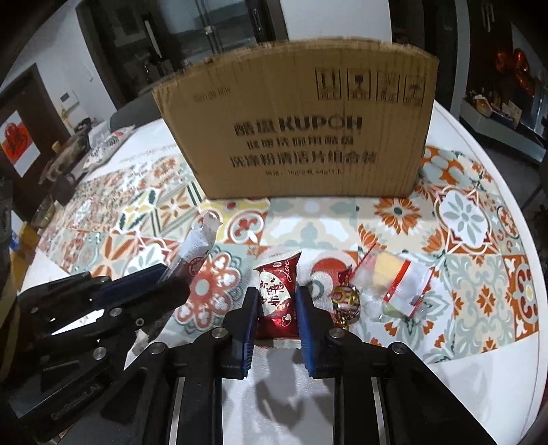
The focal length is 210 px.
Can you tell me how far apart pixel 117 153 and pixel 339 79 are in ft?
2.363

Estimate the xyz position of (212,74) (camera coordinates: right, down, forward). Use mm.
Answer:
(-47, -118, 115)

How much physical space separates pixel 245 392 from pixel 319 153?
0.671 feet

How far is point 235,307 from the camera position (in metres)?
0.169

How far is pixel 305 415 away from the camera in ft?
0.363

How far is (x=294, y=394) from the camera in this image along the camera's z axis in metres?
0.122

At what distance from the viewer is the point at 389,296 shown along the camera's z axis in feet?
0.449

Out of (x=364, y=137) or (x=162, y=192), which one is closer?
(x=364, y=137)

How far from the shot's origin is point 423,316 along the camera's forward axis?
0.129 m

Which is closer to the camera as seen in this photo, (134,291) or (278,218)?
(134,291)

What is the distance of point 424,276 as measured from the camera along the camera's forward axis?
13.4 cm

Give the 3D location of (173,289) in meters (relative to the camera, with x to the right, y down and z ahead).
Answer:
(-0.058, 0.030, 0.106)

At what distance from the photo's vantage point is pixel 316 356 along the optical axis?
0.069 meters

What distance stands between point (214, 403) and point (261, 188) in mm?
199

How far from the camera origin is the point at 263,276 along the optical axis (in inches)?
4.99

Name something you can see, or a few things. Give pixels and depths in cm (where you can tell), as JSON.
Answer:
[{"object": "patterned tile cloth", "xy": [462, 212]}, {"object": "open brown cardboard box", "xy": [301, 130], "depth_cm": 15.2}, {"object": "gold-wrapped candy", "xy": [346, 301], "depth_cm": 13.8}]

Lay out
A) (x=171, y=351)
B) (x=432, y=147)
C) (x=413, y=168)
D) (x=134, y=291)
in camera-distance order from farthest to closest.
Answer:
(x=432, y=147)
(x=413, y=168)
(x=134, y=291)
(x=171, y=351)

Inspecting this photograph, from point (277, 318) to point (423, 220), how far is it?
0.580ft
